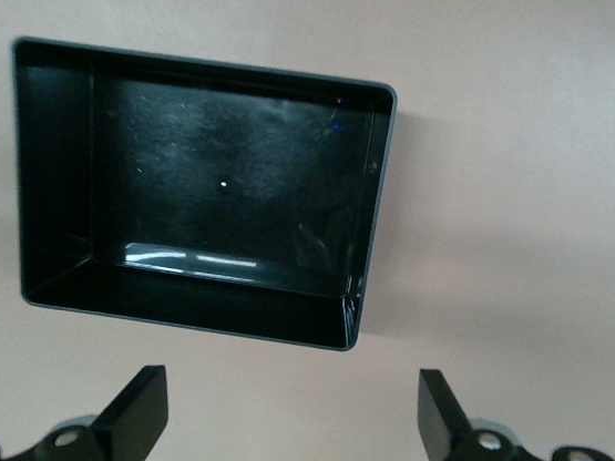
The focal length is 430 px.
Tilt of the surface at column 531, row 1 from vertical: 90 deg
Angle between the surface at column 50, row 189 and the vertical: 3 deg
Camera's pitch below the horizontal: 75 deg
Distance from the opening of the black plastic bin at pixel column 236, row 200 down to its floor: 0.09 meters
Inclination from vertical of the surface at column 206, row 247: 89 deg
